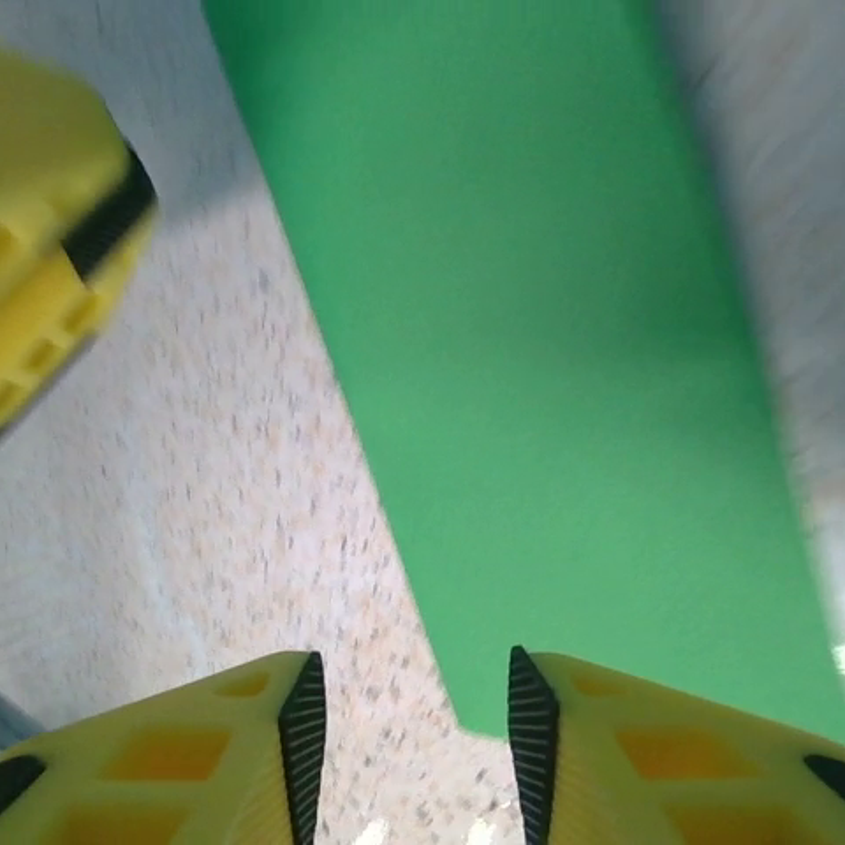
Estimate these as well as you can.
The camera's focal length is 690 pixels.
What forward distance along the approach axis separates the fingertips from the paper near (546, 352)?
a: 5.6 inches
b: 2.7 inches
b
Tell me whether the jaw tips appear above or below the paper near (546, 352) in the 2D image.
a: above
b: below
b
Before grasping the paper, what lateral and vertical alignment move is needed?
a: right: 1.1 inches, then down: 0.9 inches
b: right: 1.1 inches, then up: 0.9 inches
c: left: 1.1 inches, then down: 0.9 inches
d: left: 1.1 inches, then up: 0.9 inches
b
